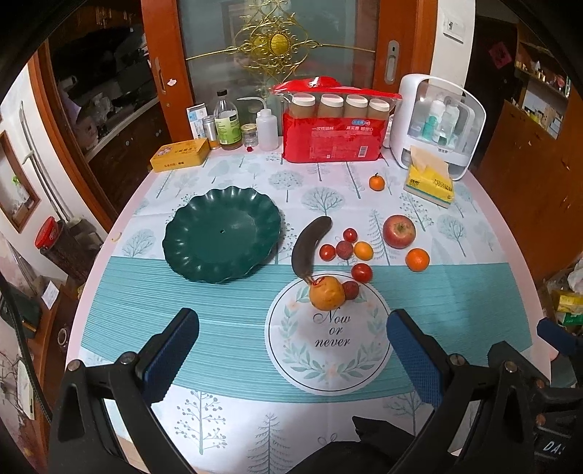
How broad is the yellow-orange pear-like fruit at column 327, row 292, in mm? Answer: 52 millimeters
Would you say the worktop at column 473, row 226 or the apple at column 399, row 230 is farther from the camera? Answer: The worktop
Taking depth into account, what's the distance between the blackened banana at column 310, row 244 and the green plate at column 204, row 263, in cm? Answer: 19.6 centimeters
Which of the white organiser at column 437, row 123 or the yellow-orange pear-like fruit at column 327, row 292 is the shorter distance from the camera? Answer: The yellow-orange pear-like fruit
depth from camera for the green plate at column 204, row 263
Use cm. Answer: 39.3 centimeters
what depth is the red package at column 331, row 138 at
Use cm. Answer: 51.9 centimeters
